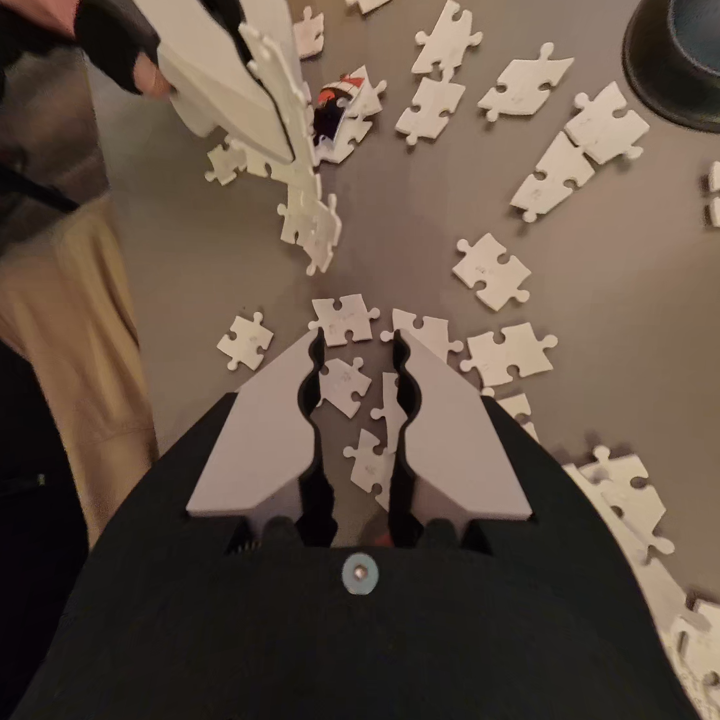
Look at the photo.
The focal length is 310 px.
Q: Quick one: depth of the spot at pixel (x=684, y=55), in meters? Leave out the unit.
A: 0.13
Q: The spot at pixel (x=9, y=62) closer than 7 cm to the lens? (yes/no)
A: No.
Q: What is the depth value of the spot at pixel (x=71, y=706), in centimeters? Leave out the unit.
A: 4
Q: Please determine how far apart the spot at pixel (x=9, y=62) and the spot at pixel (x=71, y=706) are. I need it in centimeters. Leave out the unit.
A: 29
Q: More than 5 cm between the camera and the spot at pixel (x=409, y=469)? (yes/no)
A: Yes.
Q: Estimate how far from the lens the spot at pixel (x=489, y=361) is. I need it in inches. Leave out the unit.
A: 6
